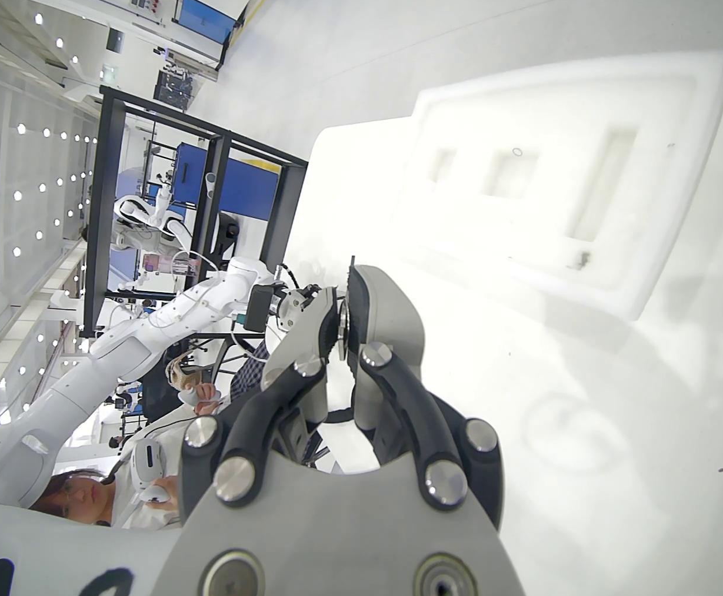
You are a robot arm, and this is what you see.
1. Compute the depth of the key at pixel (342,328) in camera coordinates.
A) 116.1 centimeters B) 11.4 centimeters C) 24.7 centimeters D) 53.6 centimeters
B
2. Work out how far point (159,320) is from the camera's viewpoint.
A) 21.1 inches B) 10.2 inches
A
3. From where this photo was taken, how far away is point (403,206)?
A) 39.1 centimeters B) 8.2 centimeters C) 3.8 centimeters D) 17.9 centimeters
A
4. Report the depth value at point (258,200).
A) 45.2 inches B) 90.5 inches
B
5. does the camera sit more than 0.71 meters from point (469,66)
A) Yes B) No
A
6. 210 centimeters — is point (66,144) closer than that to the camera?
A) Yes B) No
B
